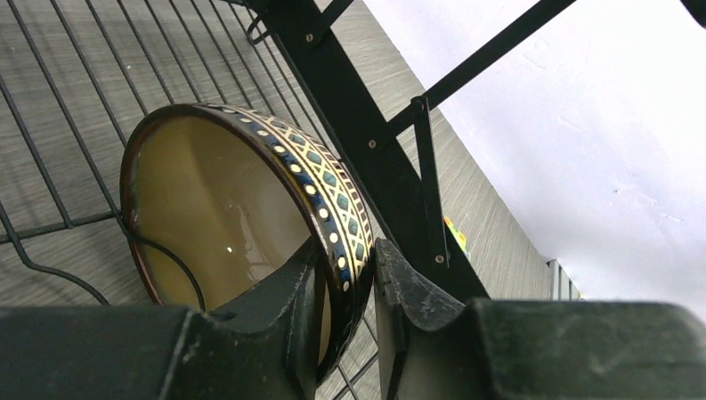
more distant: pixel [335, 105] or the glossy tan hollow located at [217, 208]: pixel [335, 105]
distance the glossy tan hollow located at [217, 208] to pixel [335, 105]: 15.2cm
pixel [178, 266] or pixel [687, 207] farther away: pixel [687, 207]
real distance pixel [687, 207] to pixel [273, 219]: 60.1cm
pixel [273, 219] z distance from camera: 16.7cm
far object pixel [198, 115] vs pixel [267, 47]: pixel [267, 47]
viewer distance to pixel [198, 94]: 25.8cm
